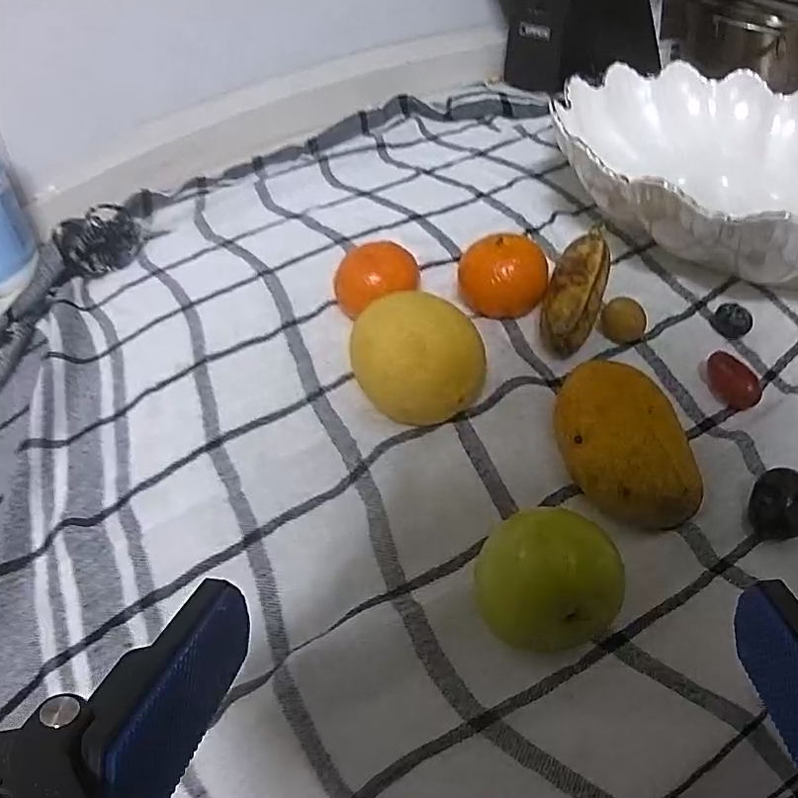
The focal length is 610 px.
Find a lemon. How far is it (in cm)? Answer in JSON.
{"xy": [418, 359], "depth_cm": 23.7}
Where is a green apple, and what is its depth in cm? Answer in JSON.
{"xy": [550, 573], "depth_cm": 17.8}
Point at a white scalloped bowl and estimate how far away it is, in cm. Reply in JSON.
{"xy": [758, 185], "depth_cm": 41.7}
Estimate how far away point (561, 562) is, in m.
0.180
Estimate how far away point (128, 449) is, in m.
0.266
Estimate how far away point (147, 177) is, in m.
0.453
